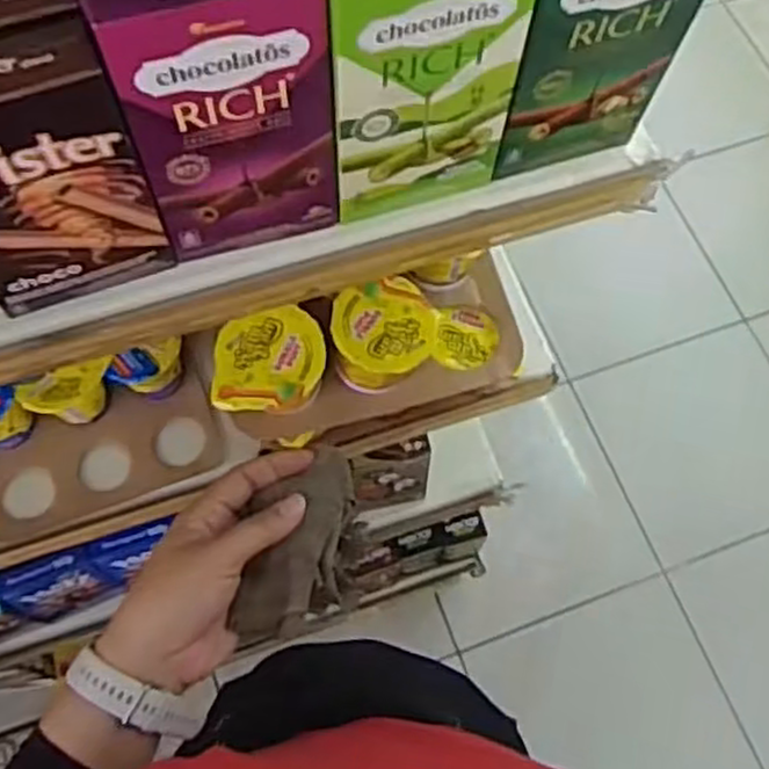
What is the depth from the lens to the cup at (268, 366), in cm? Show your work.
Edges: (212, 358), (327, 358)
Actual size parallel to the image plane ≈ 8.3 cm
Apparent size = 327 - 212 = 115 px
Focal length ≈ 860 px
Distance from the camera = focal length × actual size / apparent size = 860 × 8.3 / 115 = 62.1 cm
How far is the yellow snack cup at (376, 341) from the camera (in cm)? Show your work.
Edges: (383, 278), (383, 391)
Actual size parallel to the image plane ≈ 8.4 cm
Apparent size = 391 - 278 = 113 px
Distance from the camera = focal length × actual size / apparent size = 860 × 8.4 / 113 = 63.9 cm
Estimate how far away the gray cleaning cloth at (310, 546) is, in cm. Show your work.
Edges: (315, 449), (289, 635)
Actual size parallel to the image plane ≈ 11.3 cm
Apparent size = √((315 - 289)² + (635 - 449)²) = 188 px
Distance from the camera = focal length × actual size / apparent size = 860 × 11.3 / 188 = 51.7 cm
